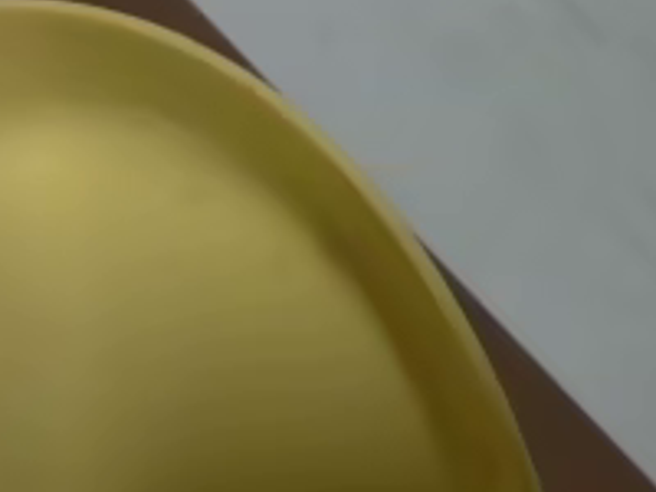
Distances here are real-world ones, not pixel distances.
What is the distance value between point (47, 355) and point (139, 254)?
1.9 cm

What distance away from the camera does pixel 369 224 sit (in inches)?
4.45

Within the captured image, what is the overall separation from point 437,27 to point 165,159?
1.170 ft

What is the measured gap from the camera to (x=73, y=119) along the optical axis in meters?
0.14

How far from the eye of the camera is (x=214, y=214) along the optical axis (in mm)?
124

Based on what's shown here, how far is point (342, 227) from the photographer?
0.377ft

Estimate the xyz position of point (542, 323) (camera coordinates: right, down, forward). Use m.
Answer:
(0.104, 0.037, 0.505)

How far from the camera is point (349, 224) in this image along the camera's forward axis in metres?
0.12

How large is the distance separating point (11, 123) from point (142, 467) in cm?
4.4

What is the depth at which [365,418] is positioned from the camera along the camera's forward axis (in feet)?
0.37

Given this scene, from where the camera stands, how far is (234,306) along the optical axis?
4.83 inches

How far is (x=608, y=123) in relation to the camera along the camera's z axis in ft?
1.47

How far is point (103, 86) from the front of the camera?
131 millimetres

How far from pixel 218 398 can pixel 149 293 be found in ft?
0.05

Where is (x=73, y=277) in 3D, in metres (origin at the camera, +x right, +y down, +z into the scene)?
(-0.029, 0.004, 0.135)

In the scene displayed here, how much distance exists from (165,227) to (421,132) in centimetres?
37.4

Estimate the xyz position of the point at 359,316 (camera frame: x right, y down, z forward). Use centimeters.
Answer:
(0.4, 0.7, 11.4)
